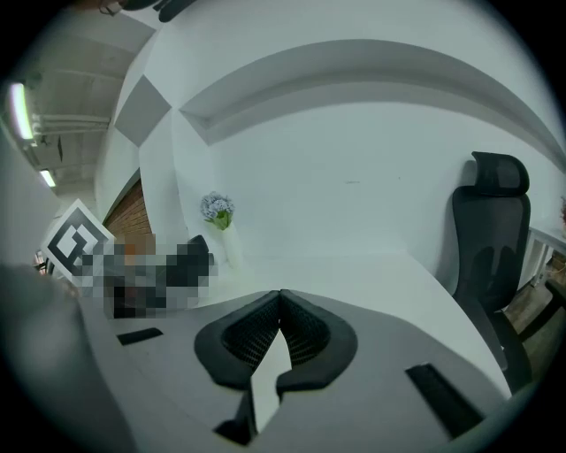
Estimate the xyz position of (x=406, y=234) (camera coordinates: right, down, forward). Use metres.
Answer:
(0.463, 0.038, 0.396)

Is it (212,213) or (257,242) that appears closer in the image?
(212,213)

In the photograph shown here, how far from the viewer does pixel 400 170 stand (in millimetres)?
356

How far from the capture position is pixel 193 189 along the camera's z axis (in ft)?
1.539

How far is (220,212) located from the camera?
449mm

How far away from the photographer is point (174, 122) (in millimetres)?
365

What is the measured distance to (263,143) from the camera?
46.8 cm

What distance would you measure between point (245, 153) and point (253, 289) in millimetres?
512

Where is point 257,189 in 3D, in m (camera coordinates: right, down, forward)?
(-0.102, -0.137, 0.522)

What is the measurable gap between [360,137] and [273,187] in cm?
36.0

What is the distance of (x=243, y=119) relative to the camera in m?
0.462

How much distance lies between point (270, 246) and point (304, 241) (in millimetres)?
152

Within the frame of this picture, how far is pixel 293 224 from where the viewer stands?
516 mm

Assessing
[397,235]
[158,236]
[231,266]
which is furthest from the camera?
[231,266]

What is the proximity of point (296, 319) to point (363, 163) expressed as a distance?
19.34 inches

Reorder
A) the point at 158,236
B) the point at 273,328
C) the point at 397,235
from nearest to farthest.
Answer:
the point at 273,328 < the point at 158,236 < the point at 397,235

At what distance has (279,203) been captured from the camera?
0.511 meters

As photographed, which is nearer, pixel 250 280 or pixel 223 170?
pixel 250 280

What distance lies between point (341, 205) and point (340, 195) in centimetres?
3.8

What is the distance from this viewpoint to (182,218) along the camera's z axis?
0.431 m

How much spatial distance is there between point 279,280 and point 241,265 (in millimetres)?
191

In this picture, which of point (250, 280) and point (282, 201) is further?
point (282, 201)

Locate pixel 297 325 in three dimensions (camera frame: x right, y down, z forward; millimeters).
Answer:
(10, 72, 81)
